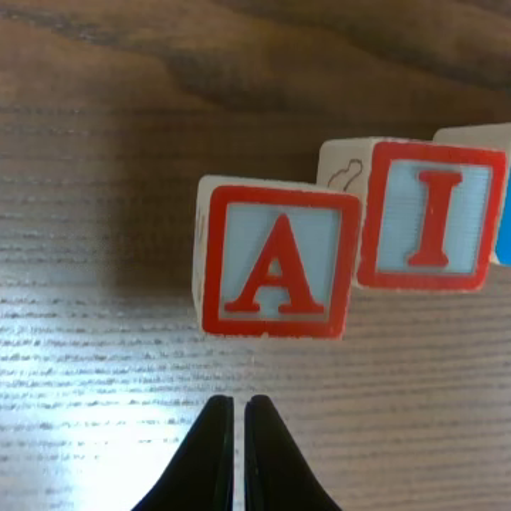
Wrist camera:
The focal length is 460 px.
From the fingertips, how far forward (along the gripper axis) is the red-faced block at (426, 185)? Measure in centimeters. 1.6
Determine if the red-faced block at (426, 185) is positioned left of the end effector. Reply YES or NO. NO.
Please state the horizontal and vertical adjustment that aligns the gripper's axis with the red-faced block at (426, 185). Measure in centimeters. 3.8 right / 4.5 up
